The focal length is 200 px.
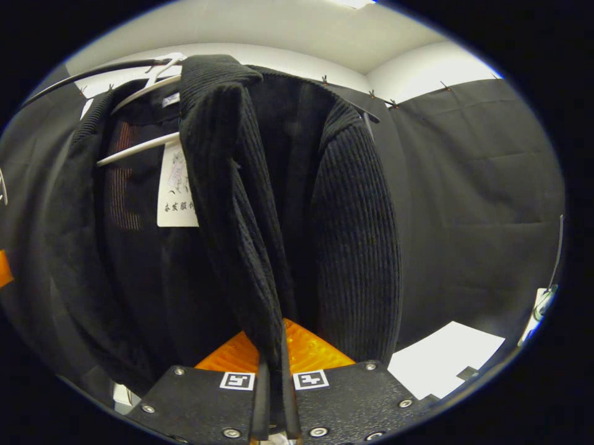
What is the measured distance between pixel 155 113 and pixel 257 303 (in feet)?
0.737

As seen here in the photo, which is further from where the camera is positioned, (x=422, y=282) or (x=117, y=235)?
(x=422, y=282)

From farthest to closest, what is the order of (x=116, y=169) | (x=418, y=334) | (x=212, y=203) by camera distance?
1. (x=418, y=334)
2. (x=116, y=169)
3. (x=212, y=203)

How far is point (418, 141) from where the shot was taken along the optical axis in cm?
100.5

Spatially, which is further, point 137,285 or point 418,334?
point 418,334

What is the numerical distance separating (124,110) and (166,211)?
0.176 metres

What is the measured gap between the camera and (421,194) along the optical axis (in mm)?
1005

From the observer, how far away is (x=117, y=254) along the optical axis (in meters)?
0.139

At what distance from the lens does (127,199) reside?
139 mm

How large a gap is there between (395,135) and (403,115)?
25.8 cm

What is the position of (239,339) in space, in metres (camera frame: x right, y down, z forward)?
(-0.031, 0.079, 0.095)

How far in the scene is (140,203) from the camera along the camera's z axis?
14.2cm

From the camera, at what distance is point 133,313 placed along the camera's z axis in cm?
14.1

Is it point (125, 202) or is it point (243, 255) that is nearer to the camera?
point (243, 255)

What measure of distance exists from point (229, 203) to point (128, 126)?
0.201 m

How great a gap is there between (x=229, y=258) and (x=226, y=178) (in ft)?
0.135

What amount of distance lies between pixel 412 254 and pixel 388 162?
627 mm

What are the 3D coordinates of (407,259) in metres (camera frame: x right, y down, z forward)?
(0.678, 0.242, 1.050)

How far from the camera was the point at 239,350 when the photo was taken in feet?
0.275

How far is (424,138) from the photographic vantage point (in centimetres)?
97.5

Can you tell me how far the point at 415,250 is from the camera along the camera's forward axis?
1020 millimetres

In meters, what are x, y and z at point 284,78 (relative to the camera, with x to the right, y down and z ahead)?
(-0.004, -0.126, 0.113)

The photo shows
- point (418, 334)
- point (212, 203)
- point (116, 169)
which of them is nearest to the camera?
point (212, 203)
